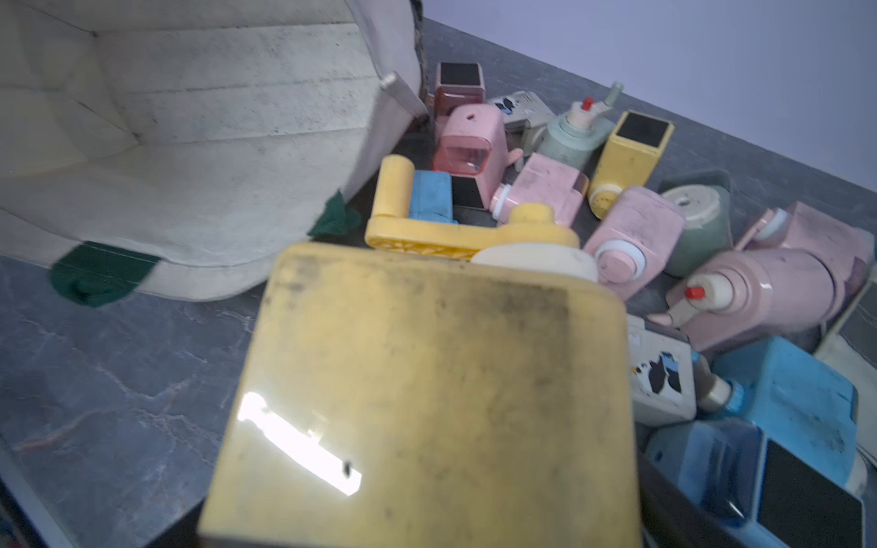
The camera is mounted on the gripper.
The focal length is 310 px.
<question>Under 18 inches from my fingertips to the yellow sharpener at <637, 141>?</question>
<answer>Yep</answer>
